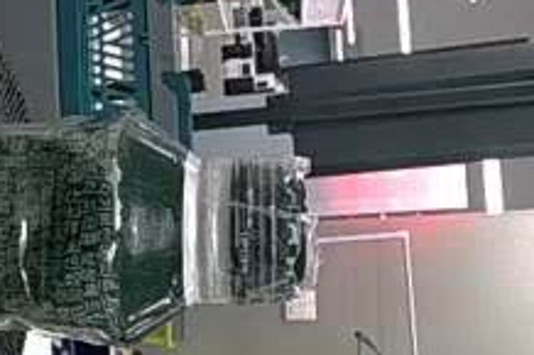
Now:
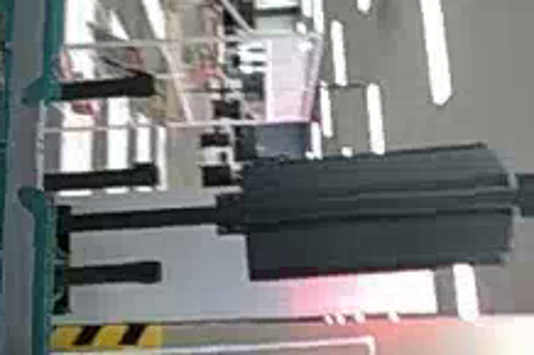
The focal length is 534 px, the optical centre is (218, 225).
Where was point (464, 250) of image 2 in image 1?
[503, 143]
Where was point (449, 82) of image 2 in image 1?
out of view
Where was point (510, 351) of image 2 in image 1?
[533, 240]
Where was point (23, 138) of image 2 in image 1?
[161, 31]
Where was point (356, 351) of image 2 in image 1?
[393, 244]
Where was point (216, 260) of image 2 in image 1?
hidden
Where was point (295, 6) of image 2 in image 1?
out of view
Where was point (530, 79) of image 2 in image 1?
out of view
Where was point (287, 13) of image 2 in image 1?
out of view
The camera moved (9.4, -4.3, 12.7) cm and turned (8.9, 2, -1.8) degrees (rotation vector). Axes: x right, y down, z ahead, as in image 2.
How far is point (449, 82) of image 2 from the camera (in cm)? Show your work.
In image 1: out of view, so can't triangulate
Estimated depth ≈ 409.4 cm
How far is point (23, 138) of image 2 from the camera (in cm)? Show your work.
In image 1: (161, 31)
Lens distortion: small
Corrected for the turn = (161, 31) rotated by (-8.9, -2, 1.8) degrees = (150, 118)
Disparity in x = 150 - 23 = 127 px
Pixels from centre = 150 - 218 = -68 px
Depth = (focal length · move right - pixels from centre · move ahead) / disparity = (534 · 9.4 - (-68) · 12.7) / 127 = (5019.6 - (-863.6)) / 127 = 5883.2 / 127 = 46.3 cm
